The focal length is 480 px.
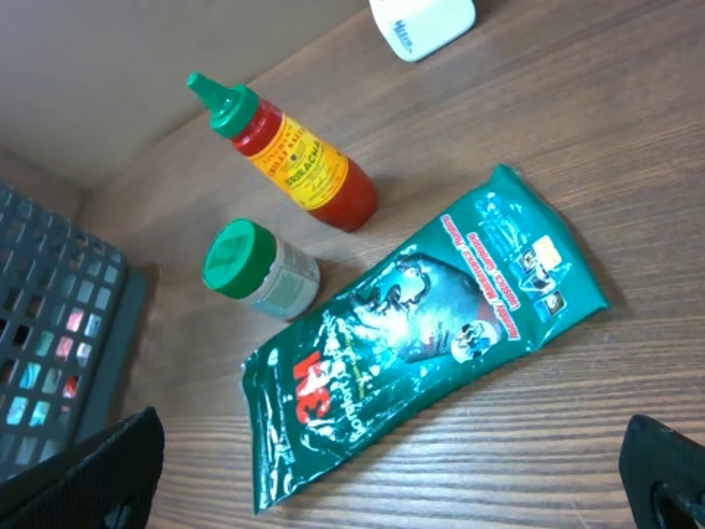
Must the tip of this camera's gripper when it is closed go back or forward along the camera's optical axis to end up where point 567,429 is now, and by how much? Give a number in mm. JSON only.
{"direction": "forward", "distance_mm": 164}

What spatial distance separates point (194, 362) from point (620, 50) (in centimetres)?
48.8

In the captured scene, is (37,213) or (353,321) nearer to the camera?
(353,321)

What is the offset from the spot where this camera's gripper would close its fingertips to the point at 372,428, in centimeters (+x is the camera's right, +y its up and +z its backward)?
(0.6, -7.7, -23.0)

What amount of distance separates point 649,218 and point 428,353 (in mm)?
164

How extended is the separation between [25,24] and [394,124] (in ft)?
1.92

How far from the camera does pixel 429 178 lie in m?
0.41

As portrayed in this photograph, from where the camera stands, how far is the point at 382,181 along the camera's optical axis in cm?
44.9

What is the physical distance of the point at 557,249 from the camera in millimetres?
288

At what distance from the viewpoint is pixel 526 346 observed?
28.2 centimetres

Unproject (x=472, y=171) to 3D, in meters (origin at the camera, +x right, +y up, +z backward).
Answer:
(0.098, 0.076, -0.383)

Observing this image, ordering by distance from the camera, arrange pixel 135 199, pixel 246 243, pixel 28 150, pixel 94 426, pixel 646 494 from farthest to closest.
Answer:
pixel 28 150 → pixel 135 199 → pixel 94 426 → pixel 246 243 → pixel 646 494

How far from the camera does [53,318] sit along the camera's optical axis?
561mm

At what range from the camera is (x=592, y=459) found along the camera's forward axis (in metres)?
0.24

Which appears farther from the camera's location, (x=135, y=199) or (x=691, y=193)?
(x=135, y=199)

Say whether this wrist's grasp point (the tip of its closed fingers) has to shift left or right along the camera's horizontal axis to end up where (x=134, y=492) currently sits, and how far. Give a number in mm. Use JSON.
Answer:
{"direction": "left", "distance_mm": 47}

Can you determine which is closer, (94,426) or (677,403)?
(677,403)

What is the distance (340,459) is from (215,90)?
10.64 inches

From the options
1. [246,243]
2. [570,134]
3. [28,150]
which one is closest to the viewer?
[570,134]

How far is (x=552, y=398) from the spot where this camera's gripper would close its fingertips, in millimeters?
212

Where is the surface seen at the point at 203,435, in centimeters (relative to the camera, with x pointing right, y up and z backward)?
(-13.9, -16.2, -46.1)

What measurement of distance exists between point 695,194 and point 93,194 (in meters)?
1.04

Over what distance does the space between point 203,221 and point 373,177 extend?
0.29 metres

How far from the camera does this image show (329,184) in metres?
0.40

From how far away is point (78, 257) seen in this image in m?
0.60

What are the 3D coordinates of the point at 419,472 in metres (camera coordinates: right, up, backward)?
(0.044, -0.135, -0.306)

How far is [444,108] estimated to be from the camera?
0.44 m
